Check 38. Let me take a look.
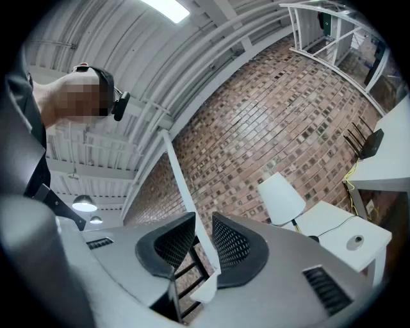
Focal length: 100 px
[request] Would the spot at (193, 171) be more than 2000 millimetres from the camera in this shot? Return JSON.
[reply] {"value": false}
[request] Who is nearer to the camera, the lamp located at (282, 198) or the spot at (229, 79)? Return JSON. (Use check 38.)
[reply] {"value": "lamp located at (282, 198)"}
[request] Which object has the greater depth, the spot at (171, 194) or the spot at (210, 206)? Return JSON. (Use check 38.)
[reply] {"value": "spot at (171, 194)"}
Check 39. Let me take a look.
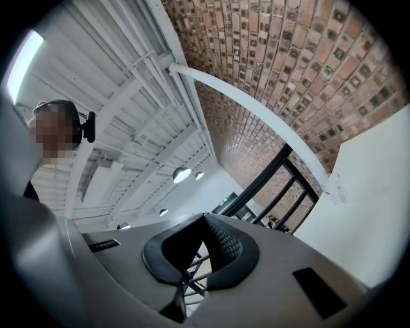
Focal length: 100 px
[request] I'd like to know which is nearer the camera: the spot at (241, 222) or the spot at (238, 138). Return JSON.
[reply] {"value": "spot at (241, 222)"}
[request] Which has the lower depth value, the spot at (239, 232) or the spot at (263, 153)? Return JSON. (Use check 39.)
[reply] {"value": "spot at (239, 232)"}
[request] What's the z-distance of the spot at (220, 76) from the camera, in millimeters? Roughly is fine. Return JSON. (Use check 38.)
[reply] {"value_mm": 1159}
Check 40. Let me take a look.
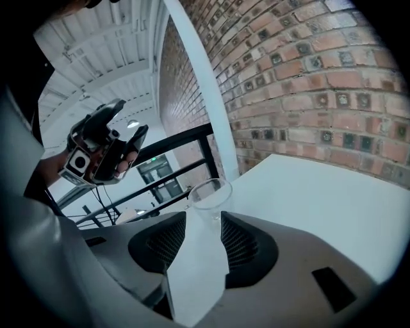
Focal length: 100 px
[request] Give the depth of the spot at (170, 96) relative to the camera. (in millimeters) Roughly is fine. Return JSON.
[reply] {"value_mm": 1559}
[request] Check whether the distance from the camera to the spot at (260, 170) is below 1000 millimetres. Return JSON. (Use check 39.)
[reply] {"value": false}
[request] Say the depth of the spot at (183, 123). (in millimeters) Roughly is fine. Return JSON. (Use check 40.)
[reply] {"value_mm": 1568}
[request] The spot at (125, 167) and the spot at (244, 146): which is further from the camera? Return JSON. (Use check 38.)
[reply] {"value": "spot at (125, 167)"}
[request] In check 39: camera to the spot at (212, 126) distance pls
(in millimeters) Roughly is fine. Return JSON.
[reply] {"value_mm": 2159}
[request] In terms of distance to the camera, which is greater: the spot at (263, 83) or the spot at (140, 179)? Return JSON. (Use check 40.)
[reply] {"value": "spot at (140, 179)"}
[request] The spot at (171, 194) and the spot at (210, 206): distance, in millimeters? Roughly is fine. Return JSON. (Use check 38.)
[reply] {"value_mm": 713}
